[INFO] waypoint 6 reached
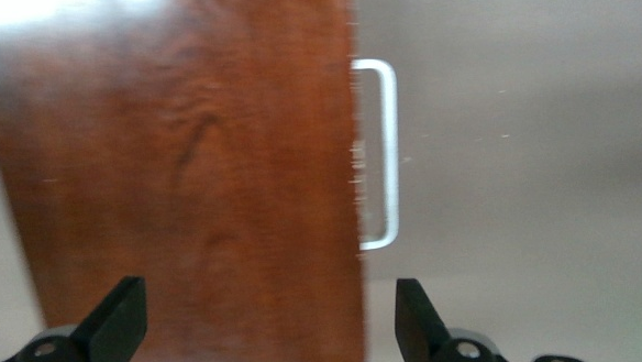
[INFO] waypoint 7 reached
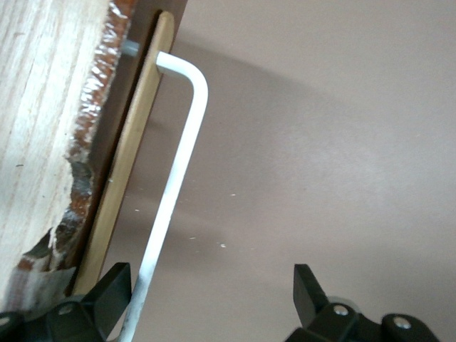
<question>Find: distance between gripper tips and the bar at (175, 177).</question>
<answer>Roughly 2.8 inches.</answer>
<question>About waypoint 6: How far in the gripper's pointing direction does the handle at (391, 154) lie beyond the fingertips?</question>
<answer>The handle at (391, 154) is 14.0 inches ahead.</answer>
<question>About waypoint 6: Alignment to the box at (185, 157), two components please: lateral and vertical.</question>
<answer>Needs 2.6 inches to the left and 1.5 inches up to point at the box at (185, 157).</answer>
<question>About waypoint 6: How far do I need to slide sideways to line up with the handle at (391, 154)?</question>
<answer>For the handle at (391, 154): 4.9 inches to the right.</answer>
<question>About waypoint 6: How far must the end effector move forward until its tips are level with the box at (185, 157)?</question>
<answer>Estimated 5.3 inches.</answer>
